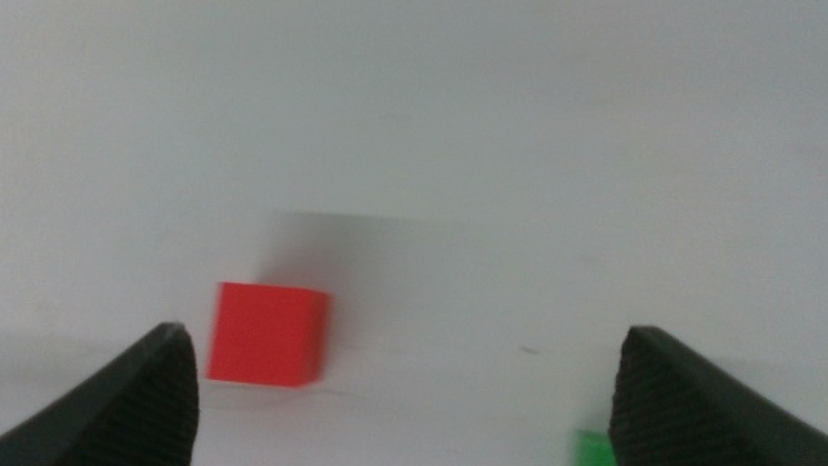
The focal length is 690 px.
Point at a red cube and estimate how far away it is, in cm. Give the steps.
Pixel: (269, 326)
Opposite edges: (263, 383), (273, 286)
Size in the image = √((273 − 263)² + (383 − 286)²) = 98 px
Actual size ≈ 4.8 cm
Distance = focal length × actual size ÷ size in the image = 690 × 4.8 ÷ 98 = 33.8 cm
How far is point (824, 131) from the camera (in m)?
0.39
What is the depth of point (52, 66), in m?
0.47
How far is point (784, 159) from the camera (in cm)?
39.3
